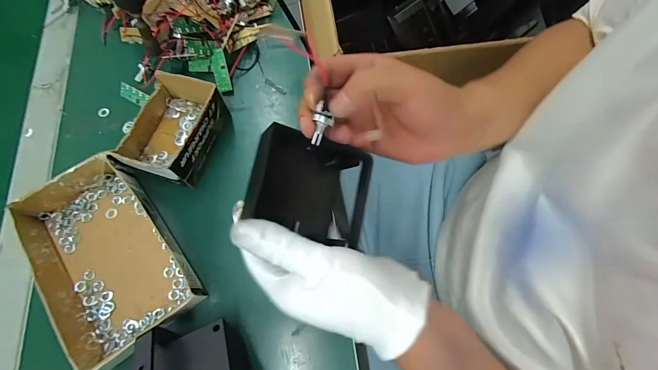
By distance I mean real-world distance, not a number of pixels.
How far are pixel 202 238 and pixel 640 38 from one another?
383 mm

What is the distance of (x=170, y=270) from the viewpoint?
0.304 meters

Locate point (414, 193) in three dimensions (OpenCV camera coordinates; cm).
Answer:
(12.1, 1.2, 44.5)

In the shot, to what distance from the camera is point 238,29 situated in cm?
39.7

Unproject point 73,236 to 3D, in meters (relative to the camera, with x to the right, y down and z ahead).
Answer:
(-0.257, 0.052, 0.314)

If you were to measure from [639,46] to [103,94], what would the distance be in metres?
0.507

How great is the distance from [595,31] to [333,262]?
325 millimetres

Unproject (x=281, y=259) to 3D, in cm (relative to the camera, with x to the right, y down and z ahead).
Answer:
(-3.0, 4.7, 19.6)

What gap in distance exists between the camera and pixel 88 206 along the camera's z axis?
32.5 centimetres

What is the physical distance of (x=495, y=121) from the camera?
26.5 cm

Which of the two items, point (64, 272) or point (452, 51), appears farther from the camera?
point (452, 51)

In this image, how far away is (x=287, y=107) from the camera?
370 mm

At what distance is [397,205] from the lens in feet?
1.475

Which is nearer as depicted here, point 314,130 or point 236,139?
point 314,130

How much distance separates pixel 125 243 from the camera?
0.314 m

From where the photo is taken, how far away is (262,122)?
0.364 meters

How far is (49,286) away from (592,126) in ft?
1.585

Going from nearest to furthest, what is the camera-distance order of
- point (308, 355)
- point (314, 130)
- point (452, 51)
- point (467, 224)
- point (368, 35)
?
point (314, 130) → point (308, 355) → point (467, 224) → point (452, 51) → point (368, 35)

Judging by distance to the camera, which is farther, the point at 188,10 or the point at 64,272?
the point at 188,10

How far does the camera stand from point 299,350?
0.935 feet

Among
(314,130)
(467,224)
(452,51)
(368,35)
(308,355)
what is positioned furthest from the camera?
(368,35)

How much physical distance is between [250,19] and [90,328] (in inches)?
15.36
